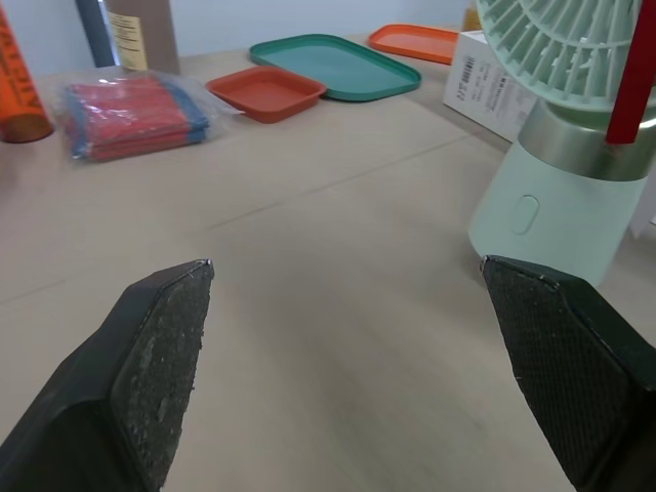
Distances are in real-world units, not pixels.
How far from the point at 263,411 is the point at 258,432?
1.1cm

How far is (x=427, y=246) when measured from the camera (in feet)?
1.012

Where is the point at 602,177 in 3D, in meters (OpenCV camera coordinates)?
(0.138, -0.035, 0.202)

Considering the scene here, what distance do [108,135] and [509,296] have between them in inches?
15.10

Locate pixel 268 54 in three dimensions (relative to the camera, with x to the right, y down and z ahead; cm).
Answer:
(-9.9, -30.3, 63.4)

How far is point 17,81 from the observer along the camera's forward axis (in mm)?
373

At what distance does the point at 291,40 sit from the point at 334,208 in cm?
45.4

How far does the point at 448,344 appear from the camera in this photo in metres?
0.240

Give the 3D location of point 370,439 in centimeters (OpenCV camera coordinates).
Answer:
(1.9, 9.4, 19.4)

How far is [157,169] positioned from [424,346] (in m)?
0.294

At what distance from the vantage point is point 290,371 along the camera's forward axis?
221 millimetres

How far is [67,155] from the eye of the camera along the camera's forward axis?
39.2cm

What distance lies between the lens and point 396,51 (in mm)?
675

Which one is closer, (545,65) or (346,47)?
(545,65)

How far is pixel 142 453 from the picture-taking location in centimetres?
6.1

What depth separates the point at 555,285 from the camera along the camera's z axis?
0.242 feet

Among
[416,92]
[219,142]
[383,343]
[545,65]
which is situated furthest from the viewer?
[416,92]

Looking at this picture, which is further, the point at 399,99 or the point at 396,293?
the point at 399,99

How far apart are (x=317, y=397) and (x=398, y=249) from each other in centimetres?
13.5

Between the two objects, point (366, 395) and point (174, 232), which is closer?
point (366, 395)

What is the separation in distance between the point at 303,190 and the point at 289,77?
0.756ft

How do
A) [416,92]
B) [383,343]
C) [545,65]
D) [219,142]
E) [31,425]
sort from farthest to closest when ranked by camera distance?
[416,92], [219,142], [383,343], [545,65], [31,425]

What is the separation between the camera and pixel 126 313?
2.63 inches
